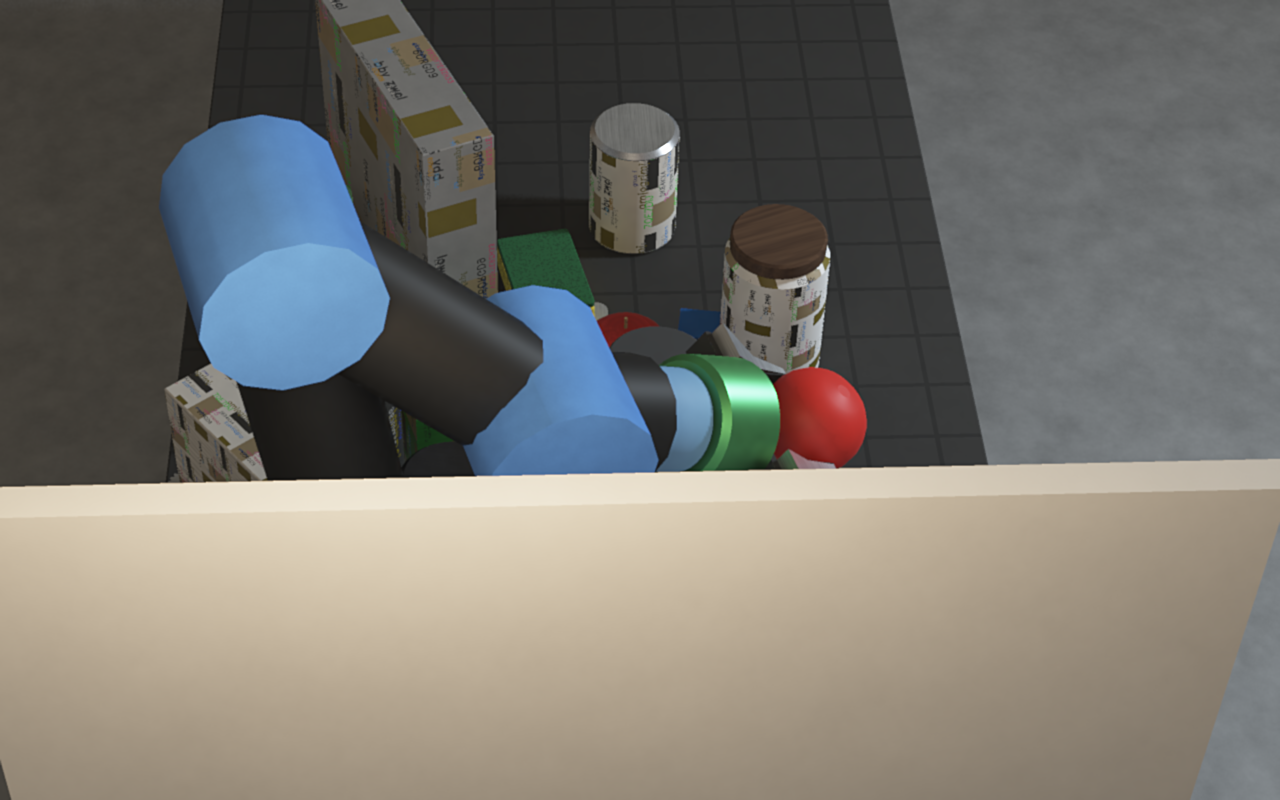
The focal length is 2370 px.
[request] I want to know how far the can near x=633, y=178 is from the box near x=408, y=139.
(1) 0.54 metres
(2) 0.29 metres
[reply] (2)
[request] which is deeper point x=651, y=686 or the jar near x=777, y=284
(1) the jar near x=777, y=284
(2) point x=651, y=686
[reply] (1)
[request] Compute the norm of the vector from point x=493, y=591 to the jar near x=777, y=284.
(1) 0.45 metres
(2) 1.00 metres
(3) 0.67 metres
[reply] (3)
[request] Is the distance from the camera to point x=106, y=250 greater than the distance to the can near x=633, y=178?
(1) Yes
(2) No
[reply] (1)
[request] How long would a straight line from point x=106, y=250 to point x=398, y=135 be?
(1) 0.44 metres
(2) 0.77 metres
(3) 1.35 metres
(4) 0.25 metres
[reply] (3)
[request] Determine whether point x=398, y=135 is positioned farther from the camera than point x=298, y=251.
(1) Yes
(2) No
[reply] (1)
